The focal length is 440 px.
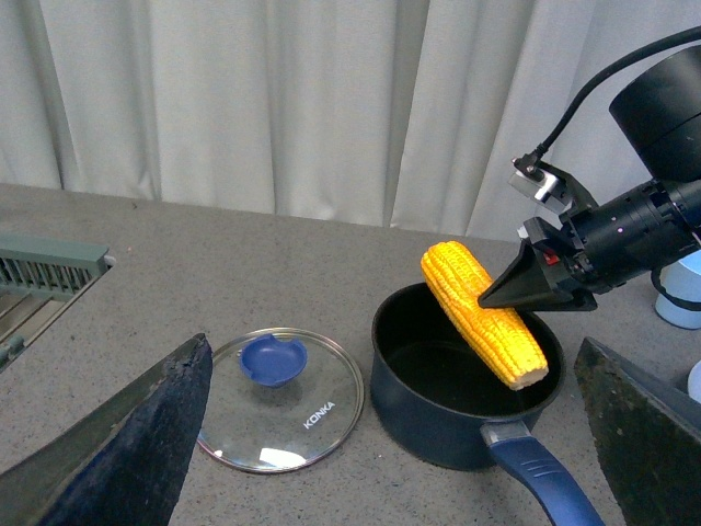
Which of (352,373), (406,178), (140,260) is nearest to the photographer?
(352,373)

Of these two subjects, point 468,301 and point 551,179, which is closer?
point 551,179

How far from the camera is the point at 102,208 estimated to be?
726mm

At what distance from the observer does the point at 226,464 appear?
36.7cm

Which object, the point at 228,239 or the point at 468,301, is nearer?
the point at 468,301

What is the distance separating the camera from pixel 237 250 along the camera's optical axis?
64.5 cm

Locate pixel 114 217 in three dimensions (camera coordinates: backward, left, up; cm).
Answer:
(-70.5, 38.2, 8.5)

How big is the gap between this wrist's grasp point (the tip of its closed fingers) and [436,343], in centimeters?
40.1

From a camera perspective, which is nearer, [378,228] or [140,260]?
[140,260]

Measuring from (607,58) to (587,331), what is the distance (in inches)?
13.94

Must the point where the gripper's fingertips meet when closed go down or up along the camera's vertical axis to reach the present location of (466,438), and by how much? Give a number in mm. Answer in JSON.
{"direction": "down", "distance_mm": 114}

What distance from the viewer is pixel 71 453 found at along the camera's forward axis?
0.064 metres

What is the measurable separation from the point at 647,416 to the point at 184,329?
0.493 metres

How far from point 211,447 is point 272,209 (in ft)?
1.461

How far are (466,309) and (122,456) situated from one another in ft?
1.058

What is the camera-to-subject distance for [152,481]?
0.076 metres

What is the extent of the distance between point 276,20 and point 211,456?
21.40 inches

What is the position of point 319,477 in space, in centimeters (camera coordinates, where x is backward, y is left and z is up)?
(-36.5, 2.6, -17.4)

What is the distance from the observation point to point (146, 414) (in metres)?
0.072

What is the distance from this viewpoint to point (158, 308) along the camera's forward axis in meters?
0.531

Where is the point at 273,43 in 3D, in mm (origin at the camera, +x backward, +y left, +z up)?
(-606, 107, 316)

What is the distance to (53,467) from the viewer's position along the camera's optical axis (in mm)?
62

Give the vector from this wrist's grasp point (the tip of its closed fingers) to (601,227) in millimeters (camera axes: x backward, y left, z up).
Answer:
(-185, -156, 47)

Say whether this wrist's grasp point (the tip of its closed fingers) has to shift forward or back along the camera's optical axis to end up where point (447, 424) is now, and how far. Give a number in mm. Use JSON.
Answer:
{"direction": "forward", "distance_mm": 235}

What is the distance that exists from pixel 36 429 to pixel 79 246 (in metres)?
0.321

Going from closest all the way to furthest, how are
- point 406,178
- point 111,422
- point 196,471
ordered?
point 111,422, point 196,471, point 406,178

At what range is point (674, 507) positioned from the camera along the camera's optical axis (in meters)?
0.073
